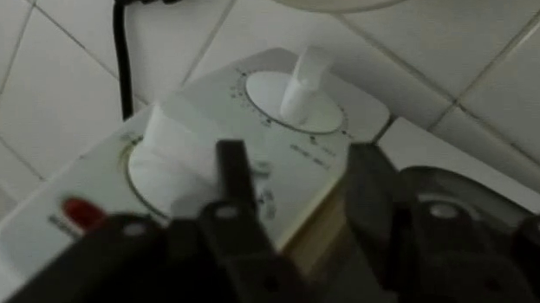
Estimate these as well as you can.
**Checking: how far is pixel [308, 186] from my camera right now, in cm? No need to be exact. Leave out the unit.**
20

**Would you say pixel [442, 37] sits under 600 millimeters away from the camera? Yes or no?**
Yes.

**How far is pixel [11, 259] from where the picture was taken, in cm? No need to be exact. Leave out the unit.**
14

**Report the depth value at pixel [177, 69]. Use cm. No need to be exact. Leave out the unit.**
35

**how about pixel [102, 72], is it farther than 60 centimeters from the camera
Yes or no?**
No.

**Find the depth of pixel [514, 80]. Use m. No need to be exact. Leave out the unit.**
0.28

